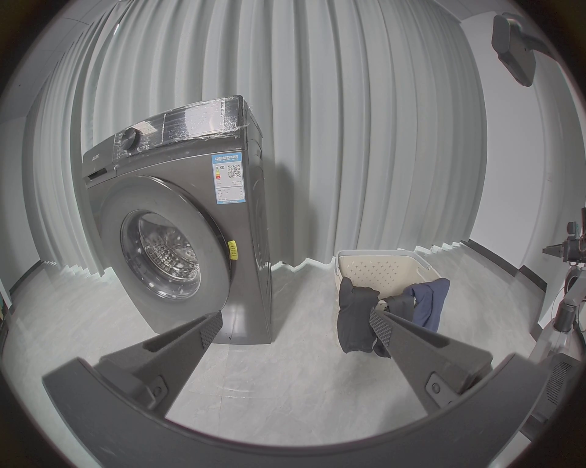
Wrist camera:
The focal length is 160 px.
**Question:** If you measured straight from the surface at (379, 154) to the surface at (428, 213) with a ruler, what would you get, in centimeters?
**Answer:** Close to 73.0 cm.

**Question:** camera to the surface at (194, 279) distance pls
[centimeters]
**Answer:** About 41.0 cm.

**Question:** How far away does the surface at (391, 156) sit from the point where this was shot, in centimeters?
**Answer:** Around 85.2 cm.

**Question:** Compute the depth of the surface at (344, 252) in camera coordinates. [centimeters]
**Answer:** I'd estimate 63.1 cm.

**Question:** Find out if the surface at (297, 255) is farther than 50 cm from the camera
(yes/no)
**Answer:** Yes.

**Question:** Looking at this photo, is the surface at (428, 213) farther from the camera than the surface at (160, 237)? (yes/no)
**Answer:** Yes.

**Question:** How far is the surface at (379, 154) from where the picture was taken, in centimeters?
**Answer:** I'd estimate 86.4 cm.

